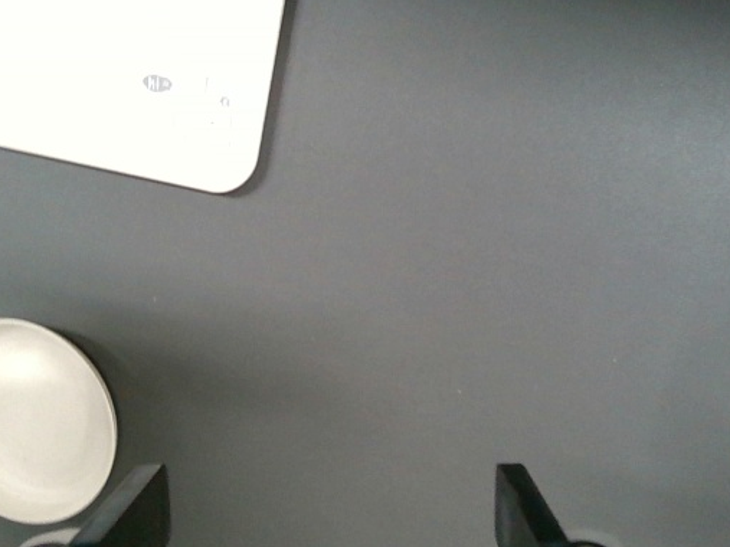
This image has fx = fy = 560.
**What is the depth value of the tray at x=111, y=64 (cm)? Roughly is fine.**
I'd estimate 48 cm.

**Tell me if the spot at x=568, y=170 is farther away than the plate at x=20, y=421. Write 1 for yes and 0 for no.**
0

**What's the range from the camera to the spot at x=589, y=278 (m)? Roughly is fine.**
It's roughly 0.44 m from the lens.

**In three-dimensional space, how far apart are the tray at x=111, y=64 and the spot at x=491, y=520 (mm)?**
Looks like 512 mm.

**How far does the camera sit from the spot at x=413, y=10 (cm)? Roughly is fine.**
About 44 cm.

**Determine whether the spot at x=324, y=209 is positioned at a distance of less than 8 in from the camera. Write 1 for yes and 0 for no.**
0

